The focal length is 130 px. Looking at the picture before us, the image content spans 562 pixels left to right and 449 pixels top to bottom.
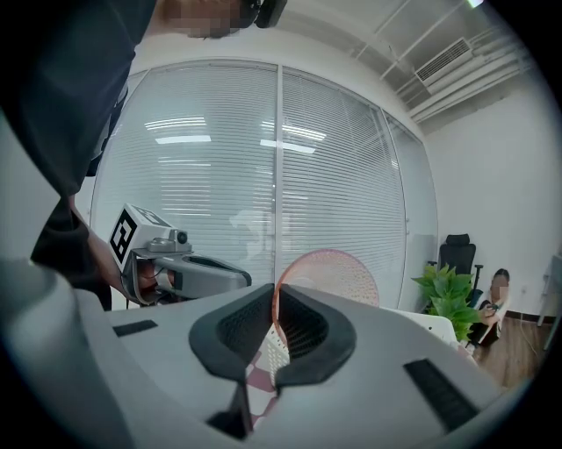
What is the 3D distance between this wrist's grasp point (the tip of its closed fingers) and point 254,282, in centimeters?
55.3

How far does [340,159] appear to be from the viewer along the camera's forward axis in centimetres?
74.7

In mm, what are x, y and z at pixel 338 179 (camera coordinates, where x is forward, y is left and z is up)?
(733, -351, 256)

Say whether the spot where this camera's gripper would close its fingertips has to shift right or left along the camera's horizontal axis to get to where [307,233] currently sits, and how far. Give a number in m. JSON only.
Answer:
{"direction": "right", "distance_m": 0.151}

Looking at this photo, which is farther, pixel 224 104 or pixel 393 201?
pixel 393 201

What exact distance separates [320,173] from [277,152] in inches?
10.60

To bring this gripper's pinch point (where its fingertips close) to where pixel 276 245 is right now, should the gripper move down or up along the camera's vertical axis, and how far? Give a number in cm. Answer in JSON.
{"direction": "down", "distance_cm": 5.8}

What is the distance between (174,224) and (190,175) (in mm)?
238

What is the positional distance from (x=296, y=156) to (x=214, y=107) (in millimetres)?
562

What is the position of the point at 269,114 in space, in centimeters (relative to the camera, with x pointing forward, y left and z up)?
(64.6, 6.1, 62.7)

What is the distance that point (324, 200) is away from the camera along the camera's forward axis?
0.702 meters

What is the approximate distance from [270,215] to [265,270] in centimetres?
26.4

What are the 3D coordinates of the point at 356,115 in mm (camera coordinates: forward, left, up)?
(832, -633, 888)

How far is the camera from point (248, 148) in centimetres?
61.3

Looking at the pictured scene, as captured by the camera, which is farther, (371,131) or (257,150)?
(371,131)

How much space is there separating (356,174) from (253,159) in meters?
0.650

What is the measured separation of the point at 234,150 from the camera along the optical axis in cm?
59.5

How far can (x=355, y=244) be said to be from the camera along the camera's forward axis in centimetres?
74.0

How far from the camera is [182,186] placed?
52.9cm

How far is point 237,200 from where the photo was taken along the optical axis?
591 millimetres

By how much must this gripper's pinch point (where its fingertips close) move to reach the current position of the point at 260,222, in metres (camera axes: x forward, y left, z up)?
(0.505, 0.083, 0.052)

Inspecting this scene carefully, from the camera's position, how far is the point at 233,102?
60.0cm

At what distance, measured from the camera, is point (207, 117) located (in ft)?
1.852

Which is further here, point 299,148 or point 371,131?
point 371,131

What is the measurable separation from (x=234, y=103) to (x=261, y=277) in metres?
0.974
